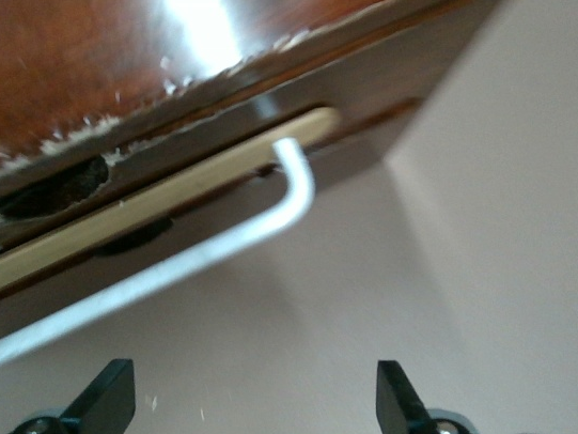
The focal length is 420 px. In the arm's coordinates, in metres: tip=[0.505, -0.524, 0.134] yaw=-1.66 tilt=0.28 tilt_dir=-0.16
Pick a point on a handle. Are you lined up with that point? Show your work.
Handle: pixel (202, 259)
Going straight down, the gripper lands at: (264, 348)
Offset right in the picture ≈ -0.018 m
Offset up in the picture ≈ 0.048 m
Picture right, in the arm's axes = (cos(yaw), sin(yaw)) = (cos(-1.66), sin(-1.66)) = (-0.089, -0.996)
Picture up, in the arm's axes = (-sin(yaw), cos(yaw)) = (0.996, -0.089)
Move = offset right * picture right + offset up * picture up = -0.018 * (-0.089, -0.996) + 0.048 * (0.996, -0.089) = (0.049, 0.014) m
Goal = tip + move = (0.505, -0.524) + (0.049, 0.014) = (0.554, -0.510) m
Length of the move = sqrt(0.049^2 + 0.014^2) = 0.051 m
Lined up (within 0.02 m)? 0.051 >= 0.02, so no
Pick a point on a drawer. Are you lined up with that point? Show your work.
Drawer: pixel (150, 195)
Going straight down, the gripper lands at: (264, 348)
Offset right in the picture ≈ -0.037 m
Offset up in the picture ≈ 0.071 m
Picture right, in the arm's axes = (cos(yaw), sin(yaw)) = (cos(-1.66), sin(-1.66)) = (-0.089, -0.996)
Picture up, in the arm's axes = (-sin(yaw), cos(yaw)) = (0.996, -0.089)
Move = offset right * picture right + offset up * picture up = -0.037 * (-0.089, -0.996) + 0.071 * (0.996, -0.089) = (0.074, 0.031) m
Goal = tip + move = (0.505, -0.524) + (0.074, 0.031) = (0.579, -0.493) m
Length of the move = sqrt(0.074^2 + 0.031^2) = 0.080 m
Lined up (within 0.02 m)? 0.080 >= 0.02, so no
